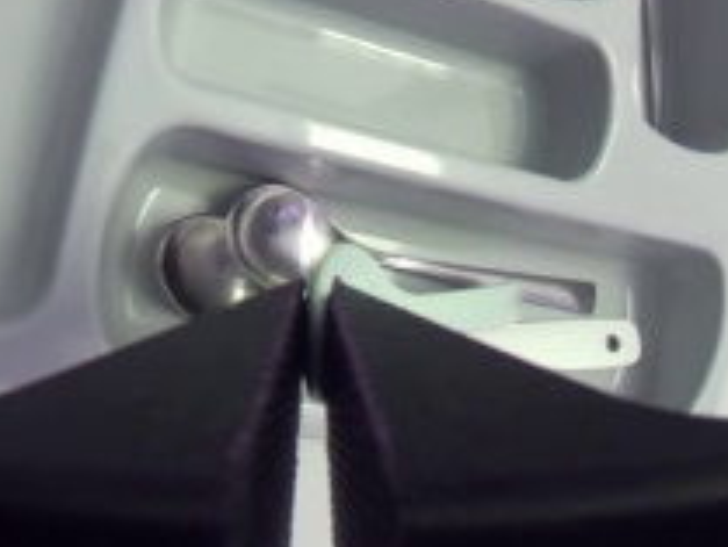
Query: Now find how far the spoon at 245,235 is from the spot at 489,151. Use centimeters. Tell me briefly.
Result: ~8.6 cm
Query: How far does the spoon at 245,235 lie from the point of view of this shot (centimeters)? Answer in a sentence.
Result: It's 18.5 cm away.
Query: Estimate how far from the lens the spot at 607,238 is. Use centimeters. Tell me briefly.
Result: About 22.6 cm from the camera.
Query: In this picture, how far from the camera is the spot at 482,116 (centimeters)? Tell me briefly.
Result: 23.2 cm, roughly.
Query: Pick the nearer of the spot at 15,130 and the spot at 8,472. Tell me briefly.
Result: The spot at 8,472, I think.
